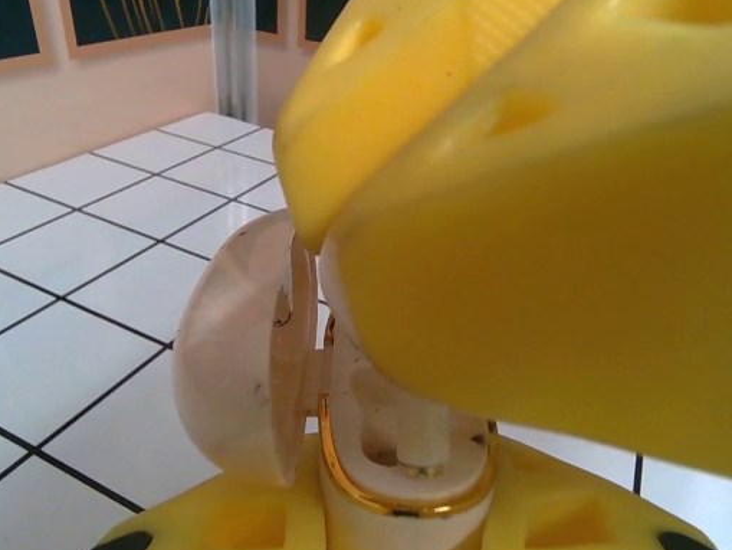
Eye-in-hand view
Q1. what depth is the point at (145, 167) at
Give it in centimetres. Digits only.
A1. 61.7

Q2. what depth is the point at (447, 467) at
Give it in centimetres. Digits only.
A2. 6.6

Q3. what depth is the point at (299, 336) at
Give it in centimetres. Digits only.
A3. 8.5

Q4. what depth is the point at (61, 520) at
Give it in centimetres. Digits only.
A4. 27.7

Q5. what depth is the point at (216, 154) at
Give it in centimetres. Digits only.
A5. 66.5

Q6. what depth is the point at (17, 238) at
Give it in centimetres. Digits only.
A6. 48.0

